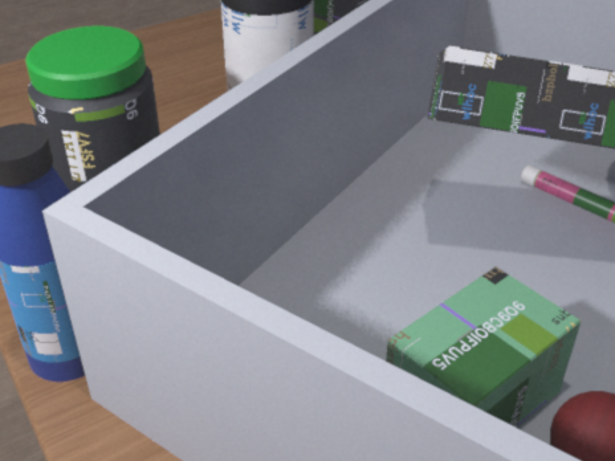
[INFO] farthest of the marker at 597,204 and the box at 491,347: The marker
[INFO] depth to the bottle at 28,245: 34.1 centimeters
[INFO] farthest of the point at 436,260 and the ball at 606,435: The point at 436,260
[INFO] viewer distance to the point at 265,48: 48.8 centimeters
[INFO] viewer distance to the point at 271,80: 40.0 centimeters
